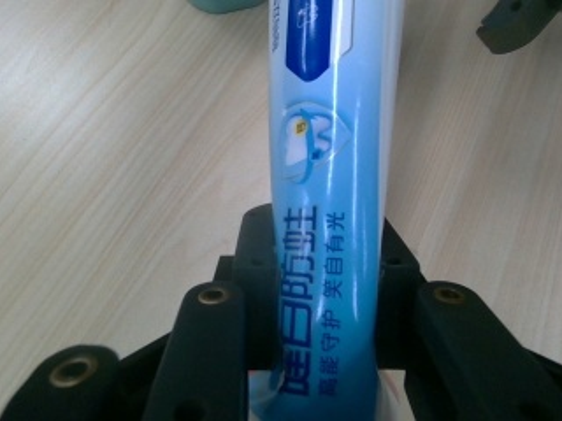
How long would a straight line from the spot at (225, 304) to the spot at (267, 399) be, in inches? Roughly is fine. Best guess: 1 in.
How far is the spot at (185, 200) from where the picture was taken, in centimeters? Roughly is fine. Looks like 21 cm.
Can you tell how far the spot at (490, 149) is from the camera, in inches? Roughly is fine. Depth: 8 in.
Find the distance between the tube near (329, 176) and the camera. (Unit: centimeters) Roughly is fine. That's 7 cm.
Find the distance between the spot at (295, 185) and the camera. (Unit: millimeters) I'd say 76 mm.
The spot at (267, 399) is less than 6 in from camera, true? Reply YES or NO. YES
